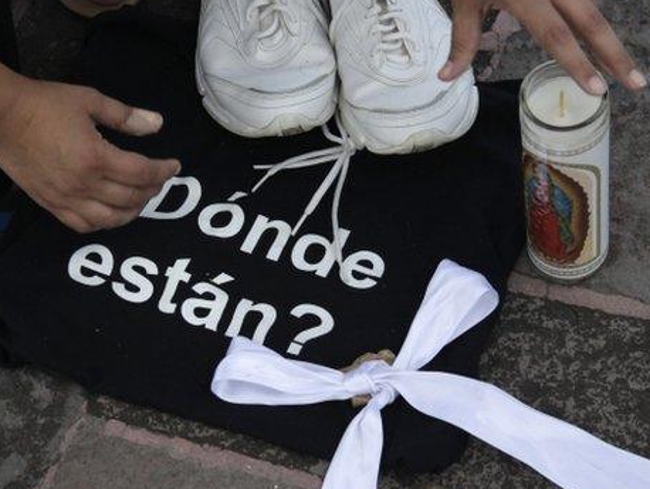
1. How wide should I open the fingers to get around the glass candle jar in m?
Around 0.06 m
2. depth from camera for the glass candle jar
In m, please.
Around 1.41 m
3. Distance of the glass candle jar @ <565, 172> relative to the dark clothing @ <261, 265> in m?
Around 0.26 m
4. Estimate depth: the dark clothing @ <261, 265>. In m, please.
Around 1.53 m
